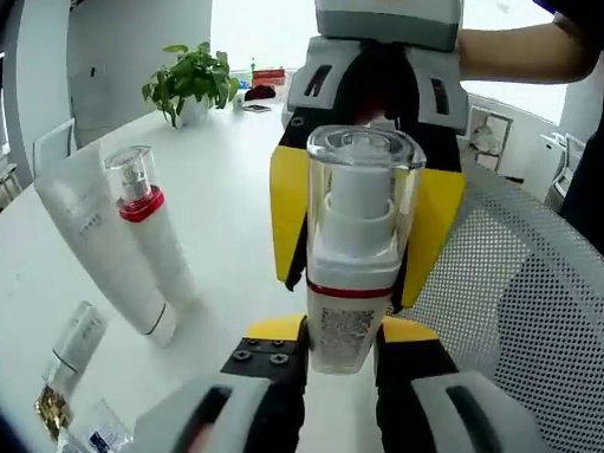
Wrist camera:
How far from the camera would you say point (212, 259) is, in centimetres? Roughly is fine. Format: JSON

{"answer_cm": 30}

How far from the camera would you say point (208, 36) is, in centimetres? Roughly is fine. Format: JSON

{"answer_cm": 180}

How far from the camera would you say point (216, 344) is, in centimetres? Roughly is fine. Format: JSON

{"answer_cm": 21}

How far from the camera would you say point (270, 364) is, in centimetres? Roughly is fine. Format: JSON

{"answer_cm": 7}

